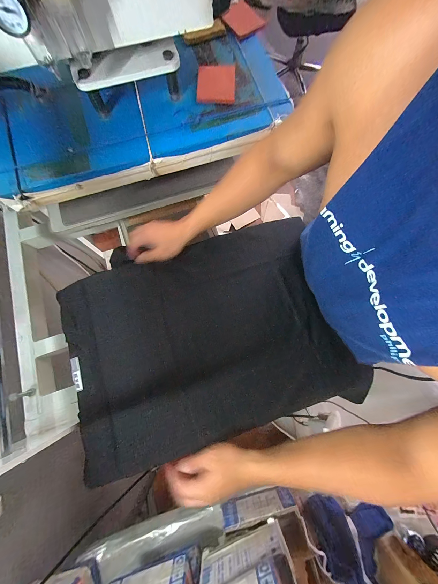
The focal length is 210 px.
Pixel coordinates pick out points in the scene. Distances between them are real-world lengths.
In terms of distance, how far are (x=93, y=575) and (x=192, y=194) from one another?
0.863 m

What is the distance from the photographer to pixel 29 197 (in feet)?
1.343

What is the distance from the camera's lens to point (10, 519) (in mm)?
512

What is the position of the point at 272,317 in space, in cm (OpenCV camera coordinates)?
(11.7, 5.6, 46.9)

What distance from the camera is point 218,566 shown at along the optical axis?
1.196 ft

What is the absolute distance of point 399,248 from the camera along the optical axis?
19.5 centimetres

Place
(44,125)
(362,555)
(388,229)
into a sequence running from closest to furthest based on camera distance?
1. (388,229)
2. (44,125)
3. (362,555)

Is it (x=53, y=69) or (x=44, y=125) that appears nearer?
(x=53, y=69)

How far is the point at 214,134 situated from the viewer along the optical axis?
430 millimetres

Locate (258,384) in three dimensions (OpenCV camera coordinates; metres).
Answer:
(0.079, 0.183, 0.421)

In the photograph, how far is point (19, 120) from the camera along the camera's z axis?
39.5 centimetres

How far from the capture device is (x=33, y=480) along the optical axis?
0.579 metres

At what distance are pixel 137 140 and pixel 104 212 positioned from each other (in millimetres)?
190

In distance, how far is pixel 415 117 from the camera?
0.161 m

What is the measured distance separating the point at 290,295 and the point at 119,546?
2.193 ft

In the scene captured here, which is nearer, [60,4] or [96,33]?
[60,4]

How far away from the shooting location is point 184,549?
475 millimetres

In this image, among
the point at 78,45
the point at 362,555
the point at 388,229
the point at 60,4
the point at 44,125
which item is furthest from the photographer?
the point at 362,555

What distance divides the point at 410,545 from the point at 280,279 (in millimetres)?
638

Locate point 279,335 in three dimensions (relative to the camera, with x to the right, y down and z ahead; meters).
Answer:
(0.129, 0.093, 0.456)

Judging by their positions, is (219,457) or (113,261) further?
(113,261)

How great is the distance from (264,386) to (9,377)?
2.027 feet

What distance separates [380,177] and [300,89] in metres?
2.520
